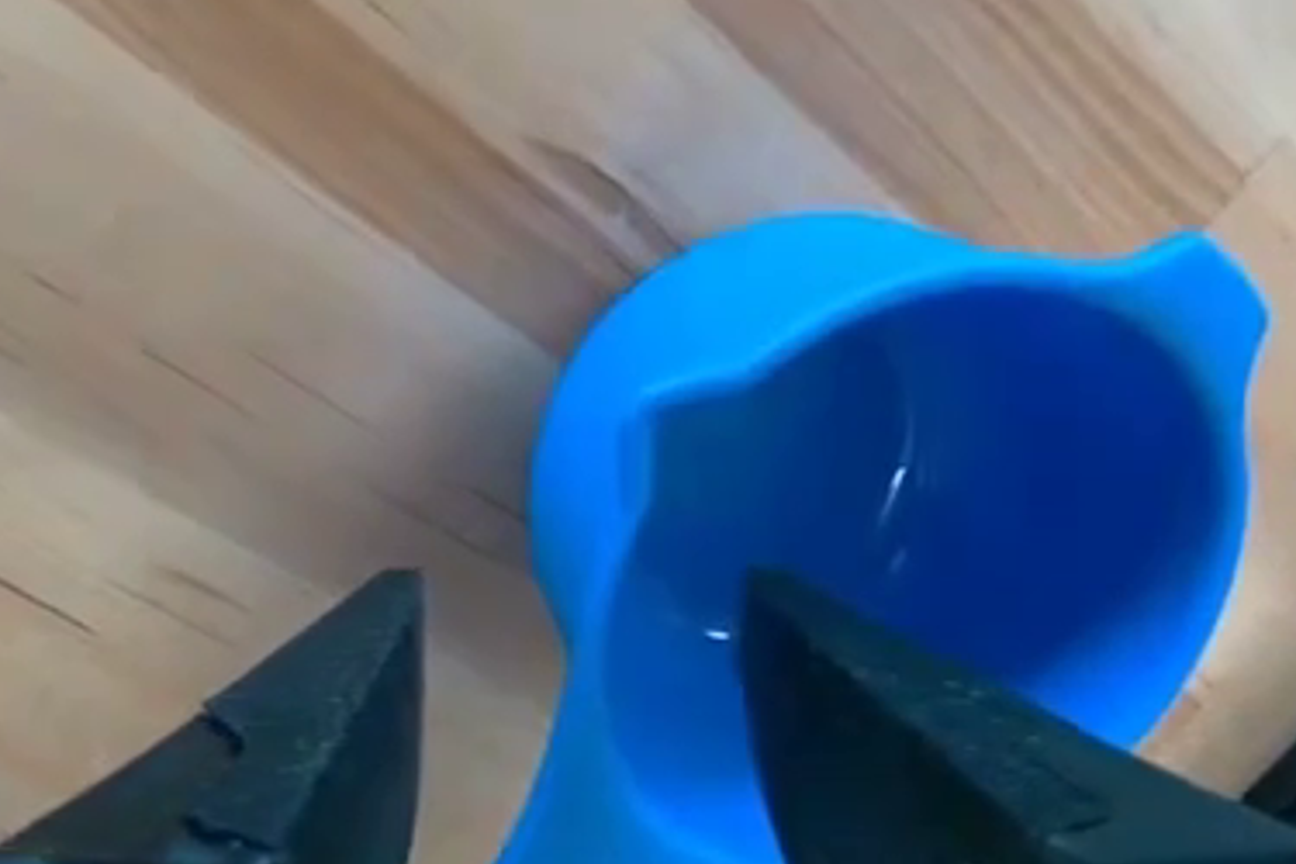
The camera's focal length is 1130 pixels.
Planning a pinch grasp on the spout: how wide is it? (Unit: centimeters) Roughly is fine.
~1 cm
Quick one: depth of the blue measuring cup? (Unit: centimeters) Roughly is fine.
~16 cm
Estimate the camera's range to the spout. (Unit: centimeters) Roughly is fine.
~11 cm
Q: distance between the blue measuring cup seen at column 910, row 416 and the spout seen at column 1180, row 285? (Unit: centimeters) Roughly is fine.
~5 cm
